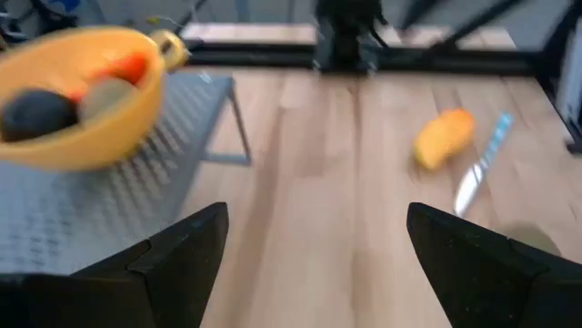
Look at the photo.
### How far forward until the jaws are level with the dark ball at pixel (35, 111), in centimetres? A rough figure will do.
13 cm

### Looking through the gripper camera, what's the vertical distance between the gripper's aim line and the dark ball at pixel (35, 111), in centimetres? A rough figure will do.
up: 2 cm

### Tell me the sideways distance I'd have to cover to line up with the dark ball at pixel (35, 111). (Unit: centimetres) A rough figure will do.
left: 21 cm

